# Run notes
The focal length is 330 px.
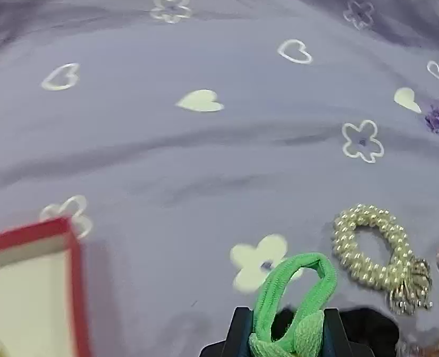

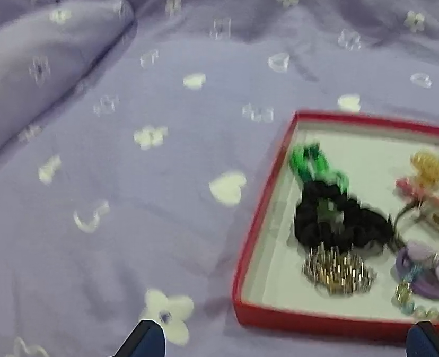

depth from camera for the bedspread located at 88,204 Approx. 12.5 in.
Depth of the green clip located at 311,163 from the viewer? Approx. 13.4 in.
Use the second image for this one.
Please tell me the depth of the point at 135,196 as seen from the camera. Approx. 12.7 in.
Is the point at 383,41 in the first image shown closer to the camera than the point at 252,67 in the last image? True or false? True.
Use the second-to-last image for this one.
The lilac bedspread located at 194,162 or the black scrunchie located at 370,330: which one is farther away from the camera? The lilac bedspread.
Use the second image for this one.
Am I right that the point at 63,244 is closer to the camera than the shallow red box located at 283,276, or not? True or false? False.
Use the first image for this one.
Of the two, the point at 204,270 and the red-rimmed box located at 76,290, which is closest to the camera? The red-rimmed box located at 76,290.
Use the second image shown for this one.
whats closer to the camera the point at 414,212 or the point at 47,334 The point at 47,334.
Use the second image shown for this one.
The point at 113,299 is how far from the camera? Approx. 9.1 in.
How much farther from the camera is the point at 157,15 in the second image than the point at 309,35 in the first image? 11.3 in.
